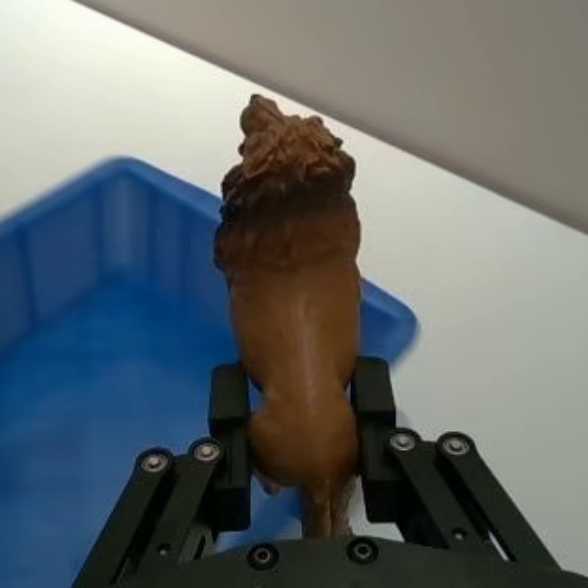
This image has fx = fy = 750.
Q: For a two-finger grasp, how wide is the lion, in millimeters? Tell me briefly.
A: 28 mm
Q: How long is the lion please, in millimeters? Answer in a sentence.
A: It's 79 mm long.
Q: Of the box and the lion, which lies nearer to the camera? Answer in a sentence.
A: I'd say the lion.
